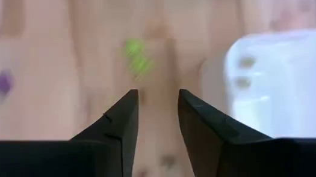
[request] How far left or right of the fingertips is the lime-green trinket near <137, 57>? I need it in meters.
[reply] The lateral move that lines the hand up with the lime-green trinket near <137, 57> is 0.018m left.
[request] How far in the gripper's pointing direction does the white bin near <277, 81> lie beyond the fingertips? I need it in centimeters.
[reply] Measured along the approach axis, the fingertips are short of the white bin near <277, 81> by 13.2cm.
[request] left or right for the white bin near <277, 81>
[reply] The side of the gripper that the white bin near <277, 81> is on is the right.
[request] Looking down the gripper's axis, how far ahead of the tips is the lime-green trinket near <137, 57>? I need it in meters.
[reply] The lime-green trinket near <137, 57> lies ahead of the gripper tips, along the gripper axis, by 0.132m.
